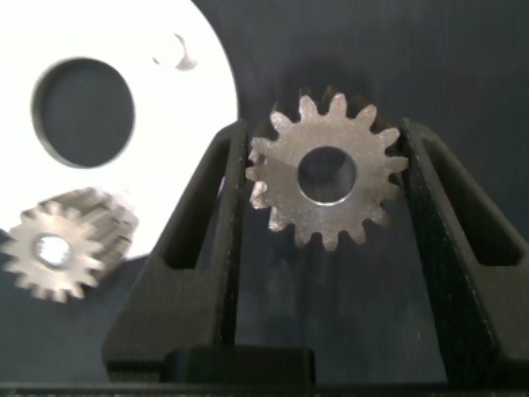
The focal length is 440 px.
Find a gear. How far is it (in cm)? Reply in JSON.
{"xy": [69, 242], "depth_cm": 17.4}
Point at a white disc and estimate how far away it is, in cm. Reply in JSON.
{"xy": [73, 3], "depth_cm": 18.7}
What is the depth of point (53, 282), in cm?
17.7
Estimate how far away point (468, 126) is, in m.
0.189
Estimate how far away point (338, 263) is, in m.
0.201
